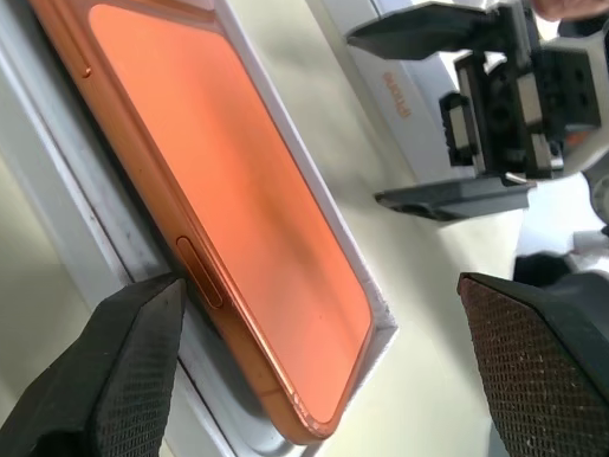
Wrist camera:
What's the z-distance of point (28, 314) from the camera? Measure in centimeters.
10.1 cm.
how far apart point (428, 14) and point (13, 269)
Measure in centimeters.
18.6 cm.
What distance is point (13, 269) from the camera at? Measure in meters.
0.102 m.
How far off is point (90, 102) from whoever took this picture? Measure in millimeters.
100 mm.
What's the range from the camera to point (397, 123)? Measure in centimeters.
33.3 cm.
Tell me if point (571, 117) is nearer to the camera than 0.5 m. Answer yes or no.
Yes.
